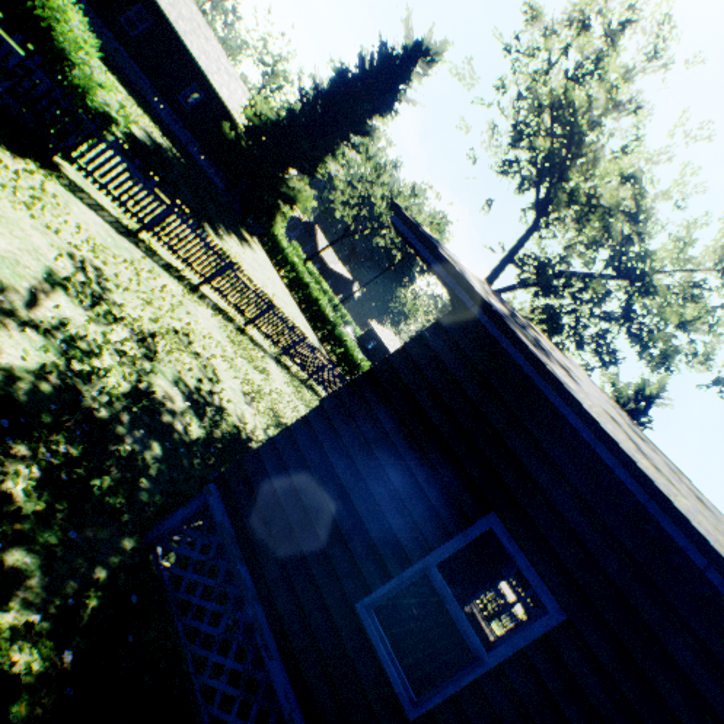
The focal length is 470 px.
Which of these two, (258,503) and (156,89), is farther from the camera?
(156,89)

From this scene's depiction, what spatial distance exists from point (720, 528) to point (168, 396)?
8114 mm

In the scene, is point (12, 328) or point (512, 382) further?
point (12, 328)

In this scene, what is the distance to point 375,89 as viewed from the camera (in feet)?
118

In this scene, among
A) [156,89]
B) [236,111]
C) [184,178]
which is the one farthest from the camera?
[236,111]

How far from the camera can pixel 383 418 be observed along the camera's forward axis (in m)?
5.08

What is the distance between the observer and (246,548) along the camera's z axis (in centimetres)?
499

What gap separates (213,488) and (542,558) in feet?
11.8

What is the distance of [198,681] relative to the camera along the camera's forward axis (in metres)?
4.80

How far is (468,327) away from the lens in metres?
5.11

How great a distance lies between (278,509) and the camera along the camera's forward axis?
5054mm

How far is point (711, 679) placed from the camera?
3206 millimetres

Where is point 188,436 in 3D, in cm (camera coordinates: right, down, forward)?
(-295, 130, 810)

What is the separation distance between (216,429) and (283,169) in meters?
31.7

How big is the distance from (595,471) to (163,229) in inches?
502

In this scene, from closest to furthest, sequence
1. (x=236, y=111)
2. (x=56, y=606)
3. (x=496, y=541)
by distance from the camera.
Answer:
(x=56, y=606) → (x=496, y=541) → (x=236, y=111)

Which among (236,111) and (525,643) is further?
(236,111)

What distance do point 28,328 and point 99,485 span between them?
92.4 inches

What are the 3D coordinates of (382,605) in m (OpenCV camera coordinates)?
(0.38, 4.31, 7.99)

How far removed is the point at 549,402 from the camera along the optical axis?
337cm

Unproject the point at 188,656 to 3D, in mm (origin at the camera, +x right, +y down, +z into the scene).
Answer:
(-1798, 3079, 4794)

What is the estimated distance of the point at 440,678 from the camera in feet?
26.9

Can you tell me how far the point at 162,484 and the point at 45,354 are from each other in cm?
222
